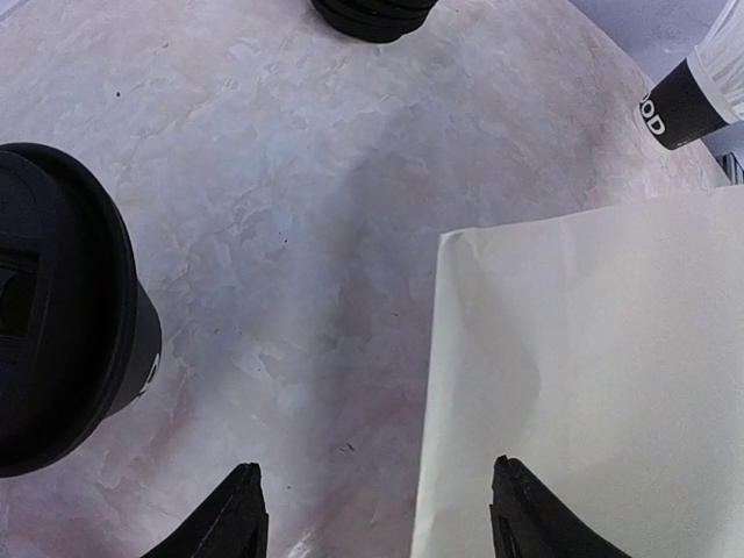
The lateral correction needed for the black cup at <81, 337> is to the left.
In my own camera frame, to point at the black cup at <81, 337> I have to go up.
